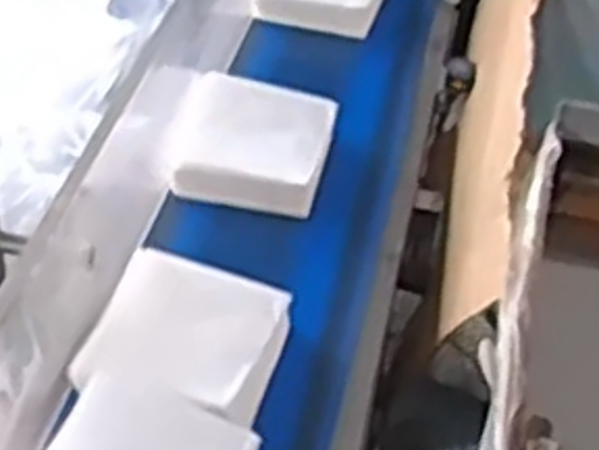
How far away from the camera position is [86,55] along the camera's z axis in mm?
1097

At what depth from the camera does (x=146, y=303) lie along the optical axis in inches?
25.45

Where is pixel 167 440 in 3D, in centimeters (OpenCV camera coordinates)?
(-6.5, 10.5, 57.1)

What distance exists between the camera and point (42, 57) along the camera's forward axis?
107.9cm

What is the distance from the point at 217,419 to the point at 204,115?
271mm

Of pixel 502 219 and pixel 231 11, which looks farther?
pixel 231 11

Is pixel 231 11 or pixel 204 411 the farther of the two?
pixel 231 11

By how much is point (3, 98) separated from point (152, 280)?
0.43m

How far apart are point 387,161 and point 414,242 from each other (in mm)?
60

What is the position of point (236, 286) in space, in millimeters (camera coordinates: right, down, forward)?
(-36, 35, 665)

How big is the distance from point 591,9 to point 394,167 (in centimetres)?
57.8

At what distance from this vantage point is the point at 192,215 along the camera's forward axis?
2.558ft

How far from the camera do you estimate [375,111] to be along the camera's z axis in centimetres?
87.2

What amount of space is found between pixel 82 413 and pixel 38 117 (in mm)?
509

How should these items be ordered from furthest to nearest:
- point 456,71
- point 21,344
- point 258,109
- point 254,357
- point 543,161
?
point 456,71
point 258,109
point 543,161
point 254,357
point 21,344

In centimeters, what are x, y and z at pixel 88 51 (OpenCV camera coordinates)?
(-19.8, -16.3, 110.2)

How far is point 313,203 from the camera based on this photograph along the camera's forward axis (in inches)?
29.79

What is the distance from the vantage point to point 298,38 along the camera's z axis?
96.7cm

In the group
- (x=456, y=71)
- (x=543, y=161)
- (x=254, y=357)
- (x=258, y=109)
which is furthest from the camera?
(x=456, y=71)

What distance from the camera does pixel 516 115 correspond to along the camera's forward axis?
0.76 meters

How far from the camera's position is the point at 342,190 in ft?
2.59

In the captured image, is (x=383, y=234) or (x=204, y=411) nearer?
(x=204, y=411)

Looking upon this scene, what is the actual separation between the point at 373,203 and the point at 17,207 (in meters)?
0.30
